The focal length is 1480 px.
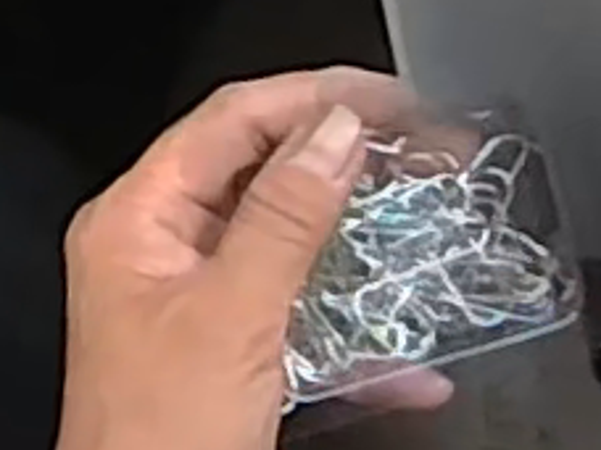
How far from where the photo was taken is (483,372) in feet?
3.676

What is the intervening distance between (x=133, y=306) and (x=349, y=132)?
6.3 cm

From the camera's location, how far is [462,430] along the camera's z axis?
43.95 inches

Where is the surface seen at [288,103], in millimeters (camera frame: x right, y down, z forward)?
(-3, -28, 349)

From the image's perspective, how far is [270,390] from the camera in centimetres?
32.8

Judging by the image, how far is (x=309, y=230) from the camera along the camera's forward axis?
33.2 cm

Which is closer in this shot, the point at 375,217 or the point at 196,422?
the point at 196,422

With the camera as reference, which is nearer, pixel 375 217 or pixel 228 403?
pixel 228 403

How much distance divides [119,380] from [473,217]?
0.310ft

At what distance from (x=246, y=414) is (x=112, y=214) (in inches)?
2.25

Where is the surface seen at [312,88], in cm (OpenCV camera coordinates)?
(0.3, -3.2, 35.1)

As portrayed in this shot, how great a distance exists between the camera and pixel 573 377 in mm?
1123

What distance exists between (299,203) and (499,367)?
820 millimetres

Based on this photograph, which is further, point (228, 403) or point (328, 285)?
point (328, 285)

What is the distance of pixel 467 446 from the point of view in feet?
3.659

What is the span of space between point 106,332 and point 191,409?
0.027m

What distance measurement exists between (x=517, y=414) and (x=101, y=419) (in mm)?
832

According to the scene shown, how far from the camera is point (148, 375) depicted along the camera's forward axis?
0.319 metres

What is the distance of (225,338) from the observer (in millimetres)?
317

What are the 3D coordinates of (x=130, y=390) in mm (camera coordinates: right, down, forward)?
(-37, 36, 320)

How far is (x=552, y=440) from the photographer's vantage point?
111.7 centimetres
